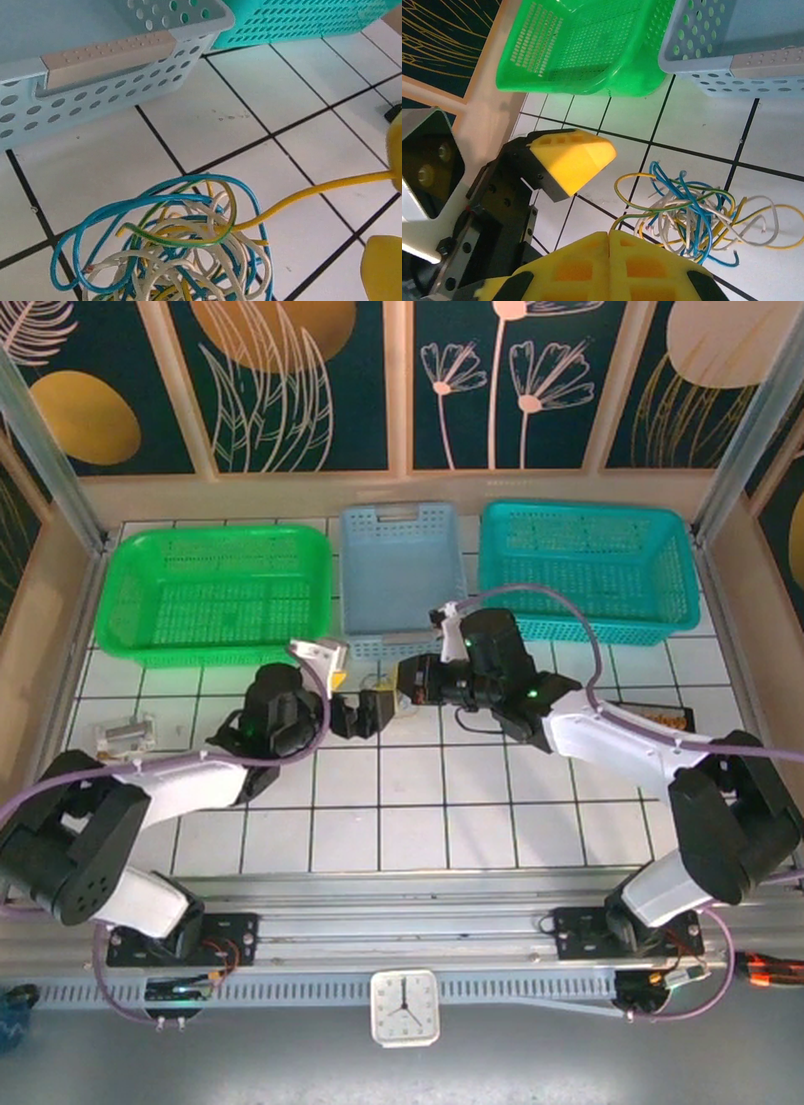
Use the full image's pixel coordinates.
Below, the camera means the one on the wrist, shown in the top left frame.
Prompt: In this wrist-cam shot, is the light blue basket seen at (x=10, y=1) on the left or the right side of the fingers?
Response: left

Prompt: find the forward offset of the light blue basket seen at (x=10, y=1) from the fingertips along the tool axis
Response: 25.0 cm

